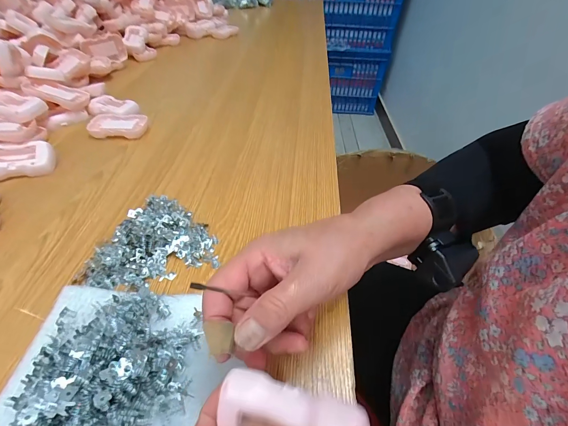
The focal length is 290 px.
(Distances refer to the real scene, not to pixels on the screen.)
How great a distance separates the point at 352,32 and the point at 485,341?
6.084 ft

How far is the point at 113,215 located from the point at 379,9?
1.81 m

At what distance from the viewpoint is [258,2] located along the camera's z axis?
1157mm

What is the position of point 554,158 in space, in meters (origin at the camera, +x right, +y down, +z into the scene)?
(0.221, -0.044, 0.238)

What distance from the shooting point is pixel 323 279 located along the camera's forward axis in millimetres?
184

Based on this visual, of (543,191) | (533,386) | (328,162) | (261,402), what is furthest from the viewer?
(328,162)

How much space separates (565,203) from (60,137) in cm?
66.0

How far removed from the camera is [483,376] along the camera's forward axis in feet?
0.74

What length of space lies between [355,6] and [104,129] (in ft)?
5.28

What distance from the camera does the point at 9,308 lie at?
27.4 centimetres

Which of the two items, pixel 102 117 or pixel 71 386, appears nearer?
pixel 71 386

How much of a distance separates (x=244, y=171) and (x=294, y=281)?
28.6 cm

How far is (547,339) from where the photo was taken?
18.2 cm

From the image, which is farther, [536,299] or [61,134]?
[61,134]

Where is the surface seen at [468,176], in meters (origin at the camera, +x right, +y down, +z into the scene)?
(0.187, -0.037, 0.296)

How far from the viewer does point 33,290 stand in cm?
28.7

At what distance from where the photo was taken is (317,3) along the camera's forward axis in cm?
137.9

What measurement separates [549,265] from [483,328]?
6.8 centimetres

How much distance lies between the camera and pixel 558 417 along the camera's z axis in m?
0.17

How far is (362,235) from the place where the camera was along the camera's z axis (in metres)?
0.21

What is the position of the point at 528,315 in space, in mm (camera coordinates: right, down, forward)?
(163, 68, 195)

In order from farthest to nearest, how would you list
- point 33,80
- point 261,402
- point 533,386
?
point 33,80 → point 533,386 → point 261,402

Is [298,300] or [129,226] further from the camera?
[129,226]
